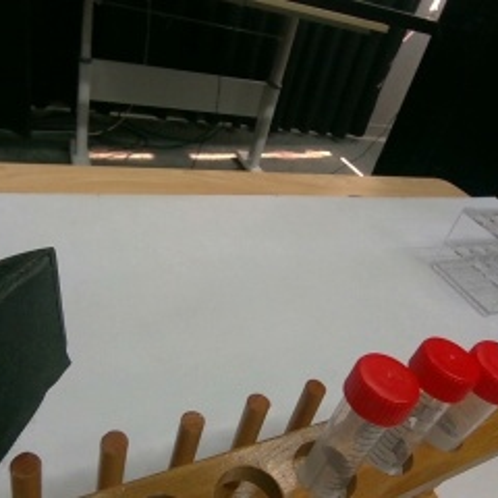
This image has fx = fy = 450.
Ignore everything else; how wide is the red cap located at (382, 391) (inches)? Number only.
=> 0.8
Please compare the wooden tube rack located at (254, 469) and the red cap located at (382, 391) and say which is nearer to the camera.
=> red cap
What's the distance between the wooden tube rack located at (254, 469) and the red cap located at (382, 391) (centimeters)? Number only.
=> 5.5
